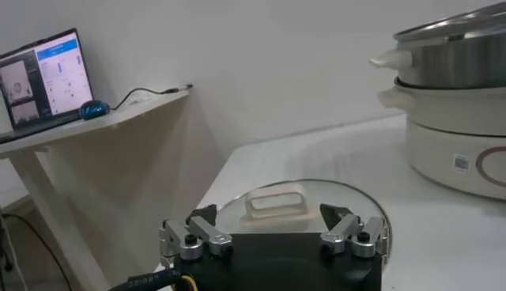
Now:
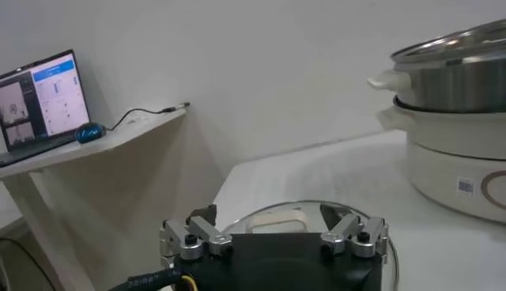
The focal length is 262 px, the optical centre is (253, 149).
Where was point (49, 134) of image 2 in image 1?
[53, 113]
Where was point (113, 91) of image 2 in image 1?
[116, 71]
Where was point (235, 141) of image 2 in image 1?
[237, 124]
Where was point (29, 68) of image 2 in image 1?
[33, 47]
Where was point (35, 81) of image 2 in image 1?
[39, 60]
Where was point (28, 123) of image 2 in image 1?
[33, 102]
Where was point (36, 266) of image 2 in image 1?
[42, 242]
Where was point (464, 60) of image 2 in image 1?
[466, 35]
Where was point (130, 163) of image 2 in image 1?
[132, 144]
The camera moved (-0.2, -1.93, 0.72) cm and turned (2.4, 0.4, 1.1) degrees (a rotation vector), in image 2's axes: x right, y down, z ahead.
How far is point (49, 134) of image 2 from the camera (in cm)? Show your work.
In image 1: (53, 113)
Lens distortion: small
Corrected for the turn = (53, 113) rotated by (-2.4, -0.4, -1.1) degrees = (50, 128)
Disparity in y = 128 - 134 = -6 px, too small to triangulate
Estimated depth ≈ 75.7 cm
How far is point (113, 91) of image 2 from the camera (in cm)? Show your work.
In image 1: (116, 71)
Lens distortion: small
Corrected for the turn = (116, 71) rotated by (-2.4, -0.4, -1.1) degrees = (114, 85)
Disparity in y = 85 - 91 = -6 px, too small to triangulate
Estimated depth ≈ 79.0 cm
